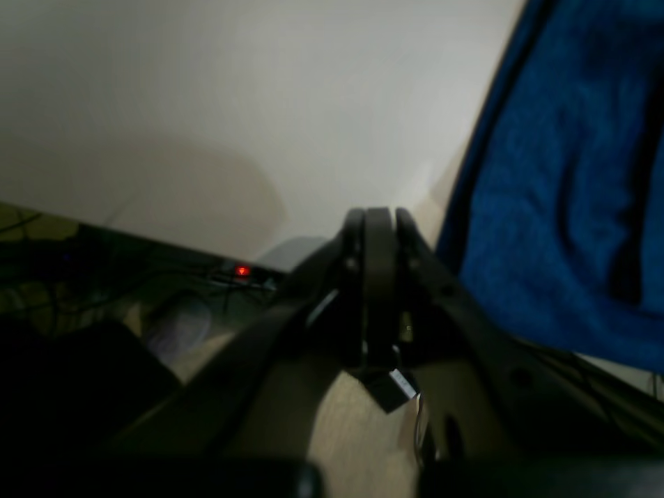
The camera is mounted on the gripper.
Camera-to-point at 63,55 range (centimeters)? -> 14.7
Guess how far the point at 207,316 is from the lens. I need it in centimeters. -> 79.5
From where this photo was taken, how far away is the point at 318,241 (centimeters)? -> 14.8
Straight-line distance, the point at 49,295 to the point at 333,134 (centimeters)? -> 85.5
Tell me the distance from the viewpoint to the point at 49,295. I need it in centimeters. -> 79.3
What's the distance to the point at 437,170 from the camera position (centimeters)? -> 14.4
